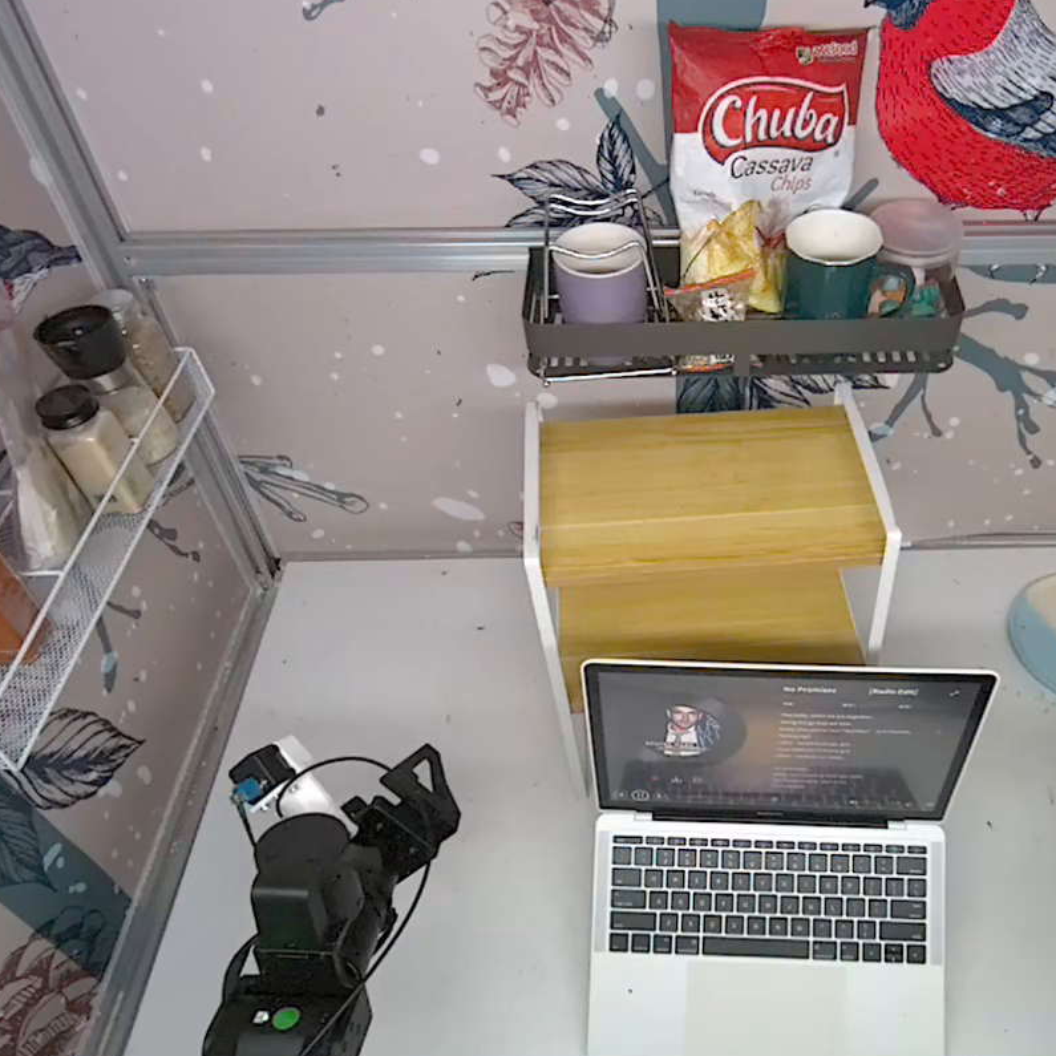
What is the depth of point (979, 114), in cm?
89.6
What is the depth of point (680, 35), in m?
0.764
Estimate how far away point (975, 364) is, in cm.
111.4
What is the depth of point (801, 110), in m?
0.805
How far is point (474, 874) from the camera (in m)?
0.965
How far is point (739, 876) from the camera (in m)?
0.841
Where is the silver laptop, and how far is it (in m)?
(768, 844), 0.841 m
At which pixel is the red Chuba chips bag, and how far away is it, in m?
(765, 118), 0.795 m
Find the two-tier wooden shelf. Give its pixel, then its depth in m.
(654, 533), 0.785 m
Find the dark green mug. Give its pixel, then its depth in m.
(829, 263), 0.812 m
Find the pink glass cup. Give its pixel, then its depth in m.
(925, 235), 0.861 m
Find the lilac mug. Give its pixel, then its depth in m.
(601, 267), 0.822 m
